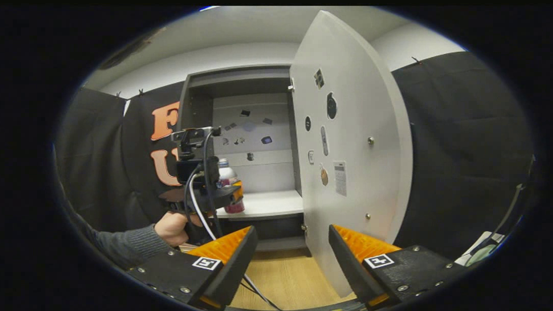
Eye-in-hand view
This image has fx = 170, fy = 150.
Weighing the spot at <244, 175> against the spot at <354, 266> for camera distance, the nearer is the spot at <354, 266>.
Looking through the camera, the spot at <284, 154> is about 91.9 centimetres away.
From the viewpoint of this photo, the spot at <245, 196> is 81.3 centimetres away.
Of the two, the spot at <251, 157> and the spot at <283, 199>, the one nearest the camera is the spot at <283, 199>.
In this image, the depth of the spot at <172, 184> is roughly 79.1 centimetres.
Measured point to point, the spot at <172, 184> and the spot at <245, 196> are 45.7 centimetres apart.
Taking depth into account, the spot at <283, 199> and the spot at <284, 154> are 31.7 centimetres apart.
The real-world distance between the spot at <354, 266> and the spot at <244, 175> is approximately 86.6 centimetres.
